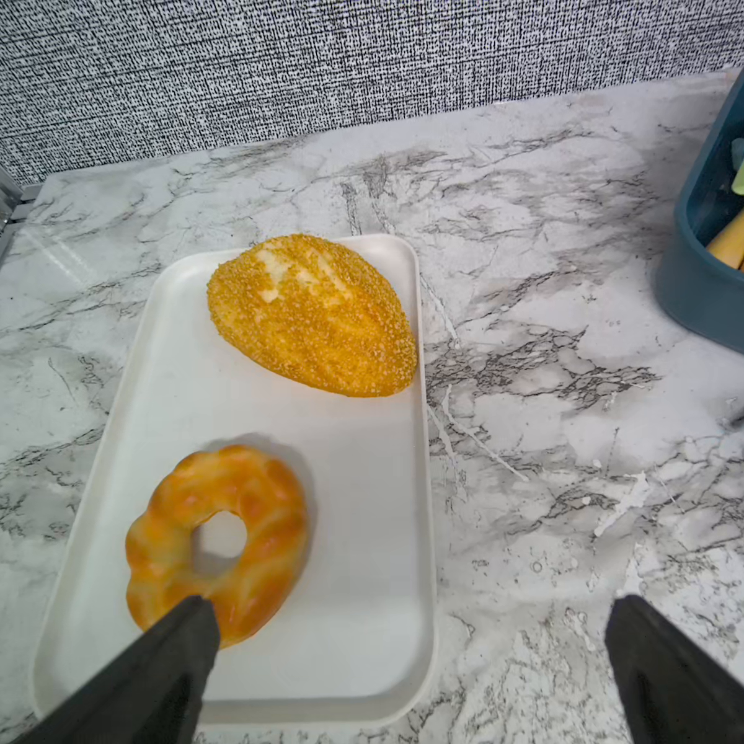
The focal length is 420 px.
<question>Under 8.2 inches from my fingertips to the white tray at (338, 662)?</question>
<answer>yep</answer>
